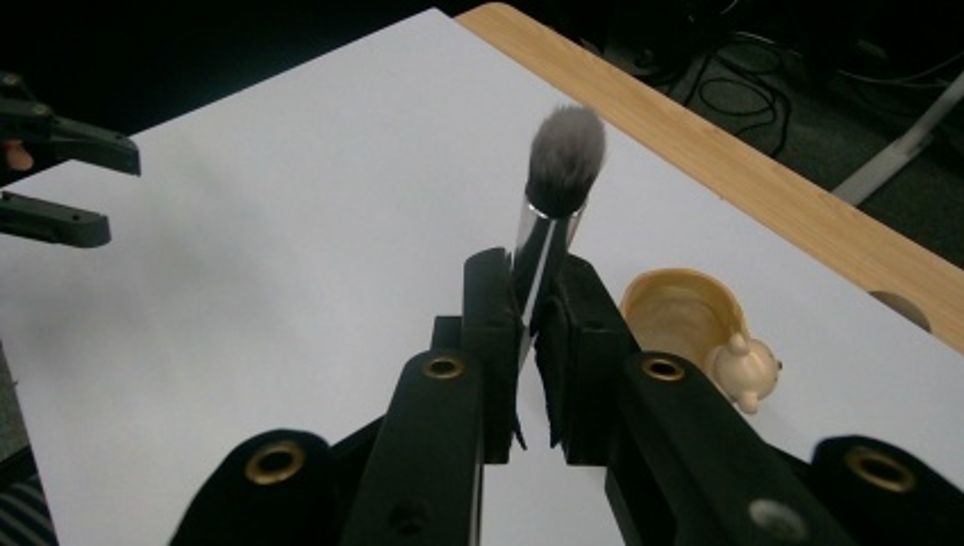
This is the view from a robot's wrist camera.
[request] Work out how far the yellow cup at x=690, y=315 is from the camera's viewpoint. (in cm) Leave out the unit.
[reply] 28.7
